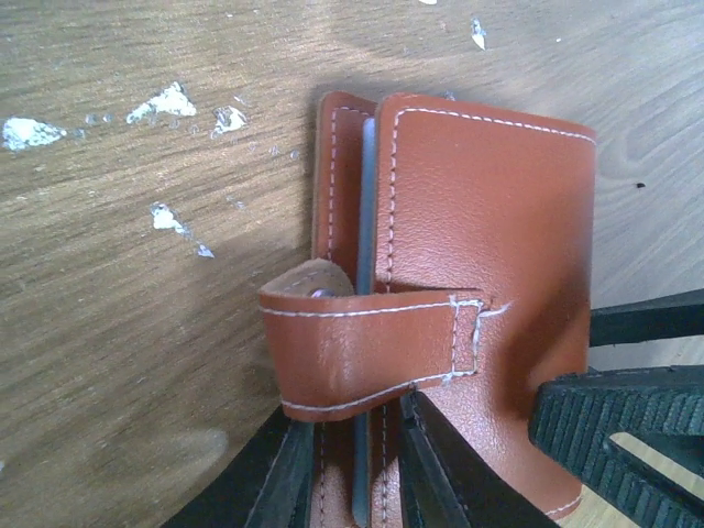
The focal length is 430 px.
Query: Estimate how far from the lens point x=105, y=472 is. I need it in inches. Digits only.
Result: 3.1
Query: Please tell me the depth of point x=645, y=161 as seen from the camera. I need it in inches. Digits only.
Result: 7.2
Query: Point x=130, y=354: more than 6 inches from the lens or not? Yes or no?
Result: no
